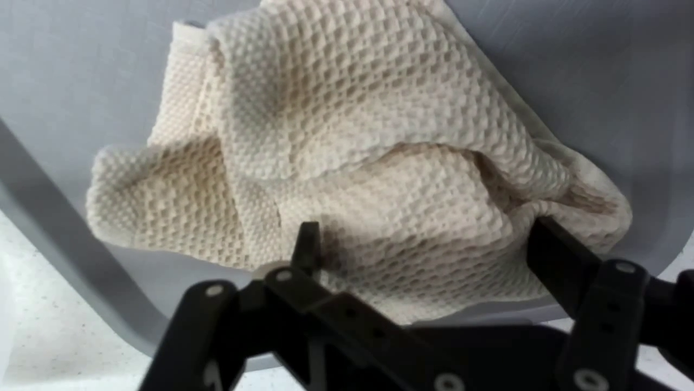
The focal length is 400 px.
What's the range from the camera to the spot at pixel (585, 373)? 72 millimetres
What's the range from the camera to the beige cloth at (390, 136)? 135 millimetres
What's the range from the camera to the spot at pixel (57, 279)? 238 millimetres
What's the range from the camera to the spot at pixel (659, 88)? 153 millimetres
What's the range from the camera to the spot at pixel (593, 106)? 162 millimetres
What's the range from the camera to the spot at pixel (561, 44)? 151 millimetres
